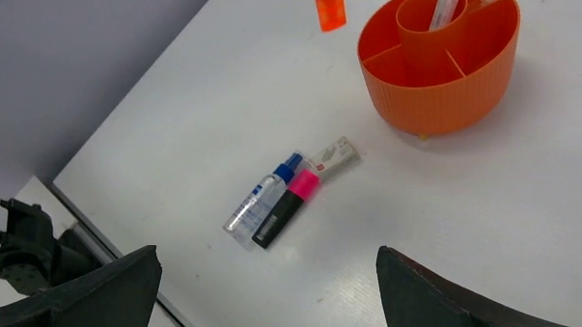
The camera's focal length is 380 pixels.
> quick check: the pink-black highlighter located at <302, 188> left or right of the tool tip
Right
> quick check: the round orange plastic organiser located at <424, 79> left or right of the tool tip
Right
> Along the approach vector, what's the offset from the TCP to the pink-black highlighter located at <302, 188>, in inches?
8.7 in
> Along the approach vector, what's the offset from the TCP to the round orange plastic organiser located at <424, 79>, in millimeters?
269 mm
